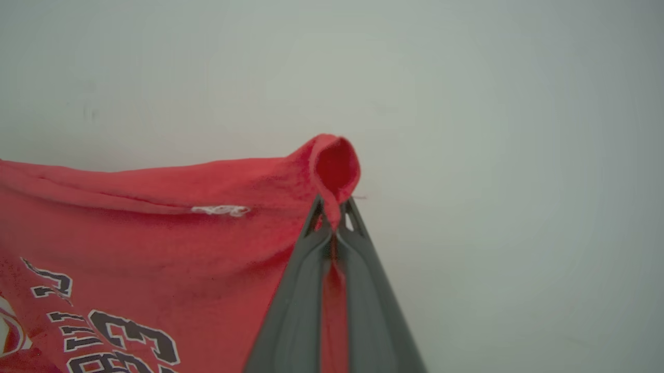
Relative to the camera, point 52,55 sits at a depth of 9.7 inches.
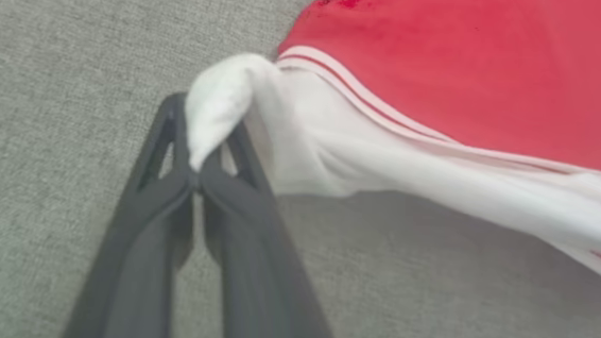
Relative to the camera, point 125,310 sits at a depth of 2.5 inches.
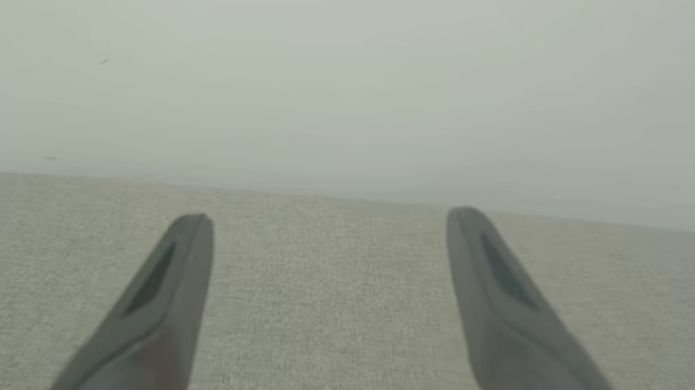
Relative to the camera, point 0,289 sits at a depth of 13.0 inches.
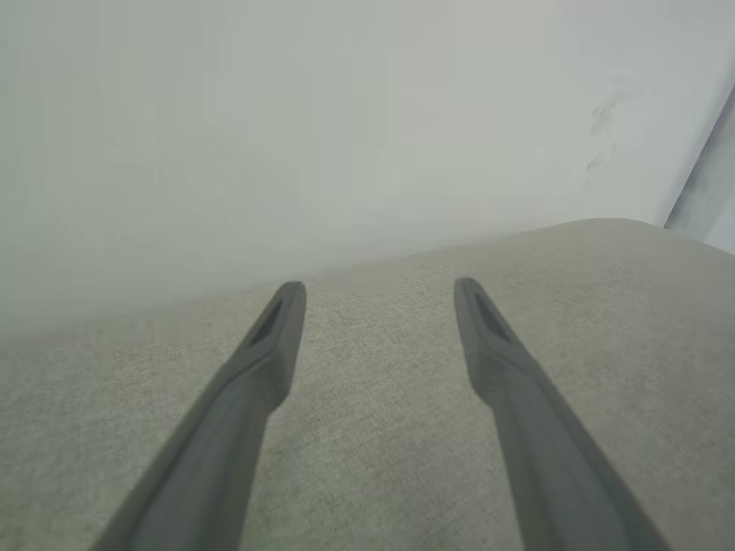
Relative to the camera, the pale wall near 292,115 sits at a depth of 14.7 inches.
